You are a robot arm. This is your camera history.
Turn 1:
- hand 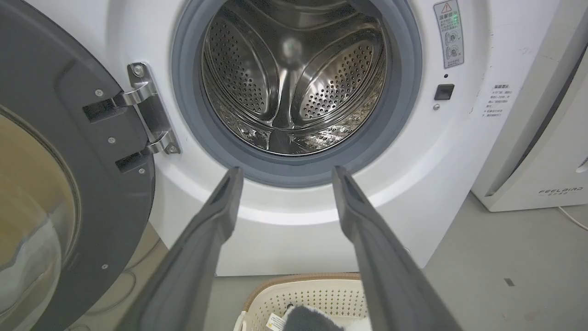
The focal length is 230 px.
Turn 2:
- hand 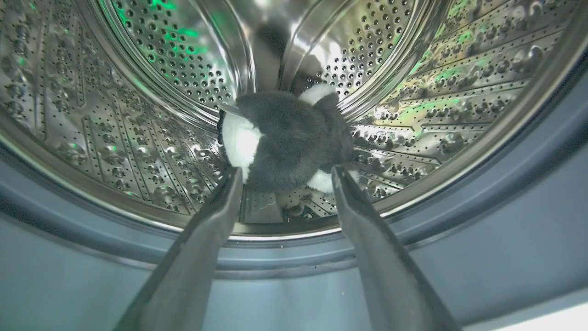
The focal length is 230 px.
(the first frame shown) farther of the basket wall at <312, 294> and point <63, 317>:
The basket wall at <312, 294>.
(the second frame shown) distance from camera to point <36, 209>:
0.114 m.
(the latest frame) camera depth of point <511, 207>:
0.121 m.
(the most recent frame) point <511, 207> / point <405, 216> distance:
0.061 m.
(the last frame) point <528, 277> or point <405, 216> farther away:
Point <405, 216>.
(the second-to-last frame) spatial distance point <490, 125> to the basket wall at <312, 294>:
0.436 m.
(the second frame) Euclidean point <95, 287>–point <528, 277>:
0.225 m.
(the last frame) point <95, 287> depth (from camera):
0.117 m.
